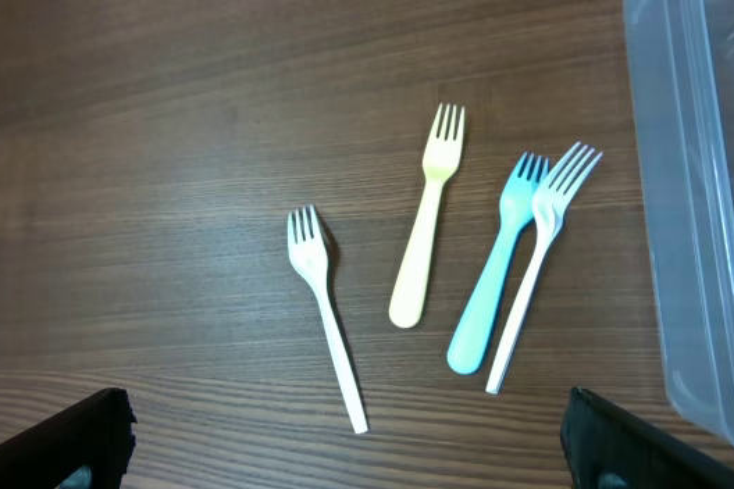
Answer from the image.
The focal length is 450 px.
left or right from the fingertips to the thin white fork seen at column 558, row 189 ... right
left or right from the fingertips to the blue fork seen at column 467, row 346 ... right
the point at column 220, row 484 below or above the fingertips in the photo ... below
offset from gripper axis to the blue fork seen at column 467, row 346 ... right by 7.9 cm / down by 11.6 cm
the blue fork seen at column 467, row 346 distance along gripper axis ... 17.0 cm
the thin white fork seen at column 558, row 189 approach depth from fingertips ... 21.5 cm
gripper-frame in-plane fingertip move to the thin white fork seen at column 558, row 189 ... right by 13.8 cm / down by 2.2 cm
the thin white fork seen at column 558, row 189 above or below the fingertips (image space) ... above
